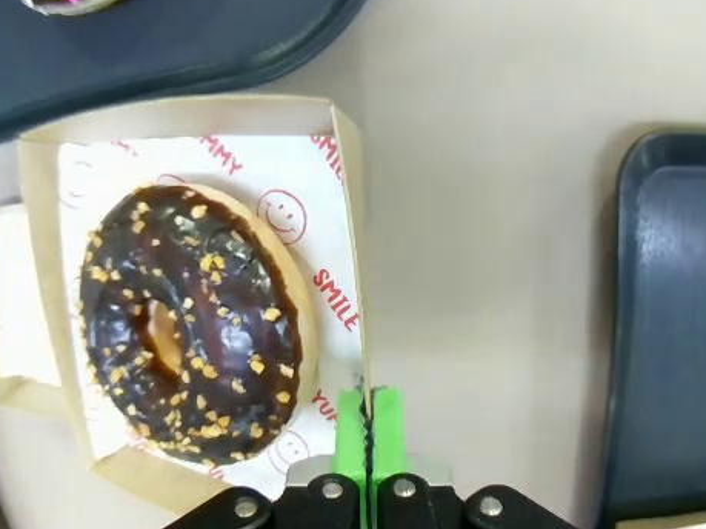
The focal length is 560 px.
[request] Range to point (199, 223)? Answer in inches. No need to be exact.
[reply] Around 6in.
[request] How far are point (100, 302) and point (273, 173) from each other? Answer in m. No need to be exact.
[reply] Somewhere around 0.07m.
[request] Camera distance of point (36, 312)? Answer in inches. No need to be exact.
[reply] Maybe 14in.
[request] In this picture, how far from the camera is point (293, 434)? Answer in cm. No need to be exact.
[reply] The depth is 17cm.
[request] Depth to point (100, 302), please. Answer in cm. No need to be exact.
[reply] The camera is 16cm from point (100, 302).
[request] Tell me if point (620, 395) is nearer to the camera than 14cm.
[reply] No.
